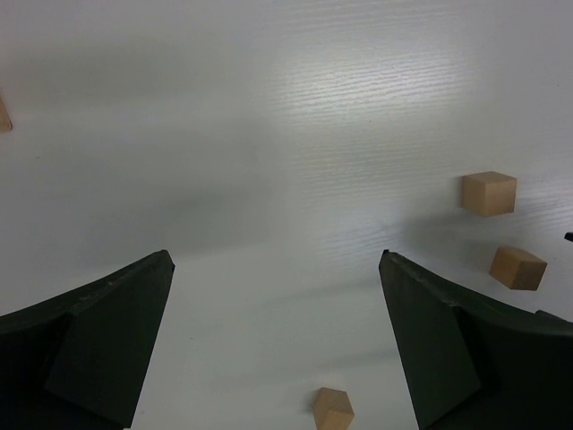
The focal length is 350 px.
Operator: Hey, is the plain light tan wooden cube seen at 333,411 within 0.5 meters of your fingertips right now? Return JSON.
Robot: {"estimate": true}
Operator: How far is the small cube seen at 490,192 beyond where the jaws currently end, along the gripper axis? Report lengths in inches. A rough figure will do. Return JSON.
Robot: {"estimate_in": 5}
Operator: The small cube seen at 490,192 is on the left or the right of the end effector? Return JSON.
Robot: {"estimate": "right"}
